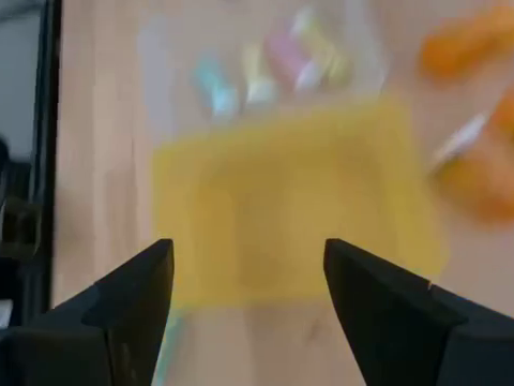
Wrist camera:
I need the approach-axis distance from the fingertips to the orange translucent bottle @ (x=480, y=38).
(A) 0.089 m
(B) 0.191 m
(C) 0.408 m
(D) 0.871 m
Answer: B
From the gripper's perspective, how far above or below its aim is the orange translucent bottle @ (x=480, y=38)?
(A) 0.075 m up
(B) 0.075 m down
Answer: A
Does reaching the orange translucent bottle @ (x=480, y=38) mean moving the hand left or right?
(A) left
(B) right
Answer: B
